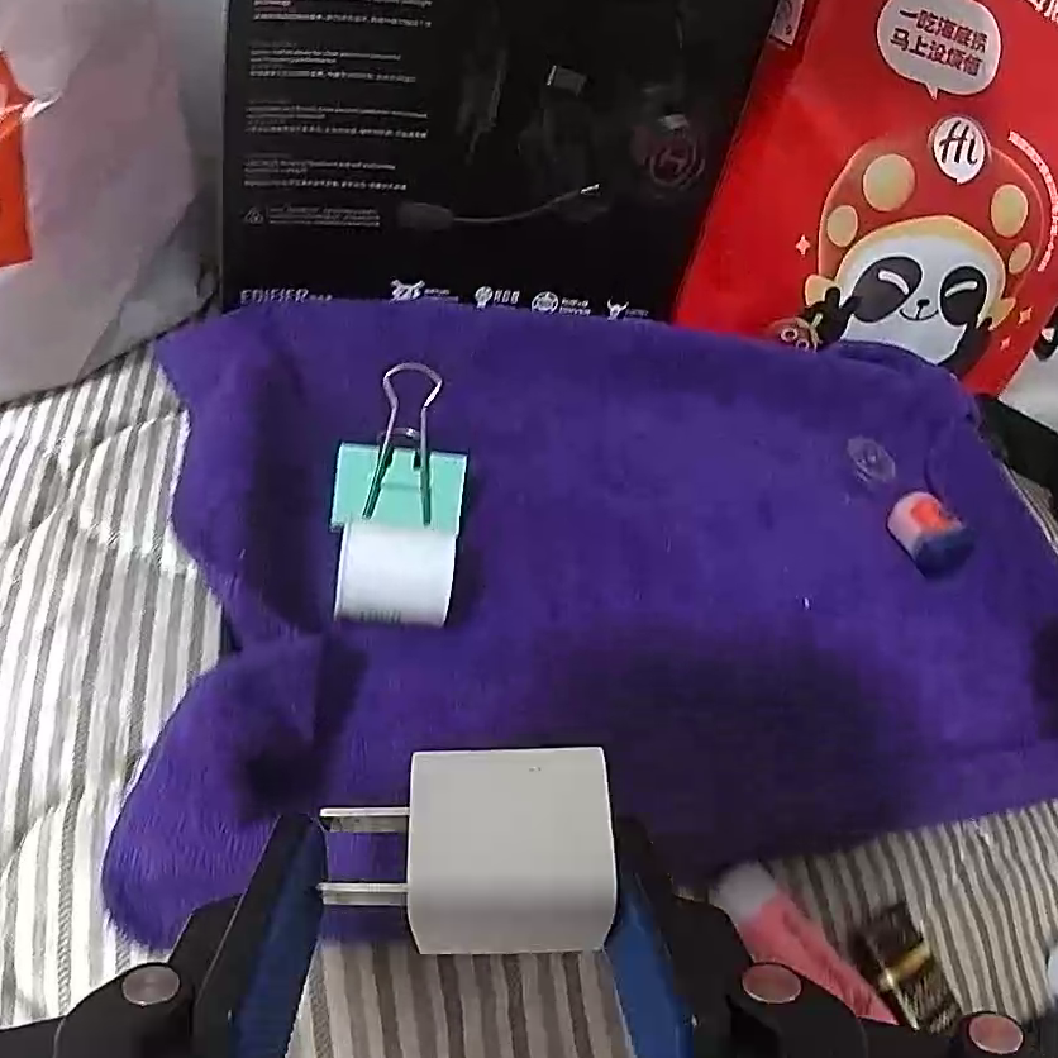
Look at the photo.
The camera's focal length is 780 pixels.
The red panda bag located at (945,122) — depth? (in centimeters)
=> 24 cm from the camera.
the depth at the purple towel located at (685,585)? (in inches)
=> 10 in, roughly.
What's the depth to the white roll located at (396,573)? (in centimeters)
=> The depth is 21 cm.
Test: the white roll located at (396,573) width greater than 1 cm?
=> Yep
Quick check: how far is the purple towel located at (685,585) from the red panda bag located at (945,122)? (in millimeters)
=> Looks like 255 mm.
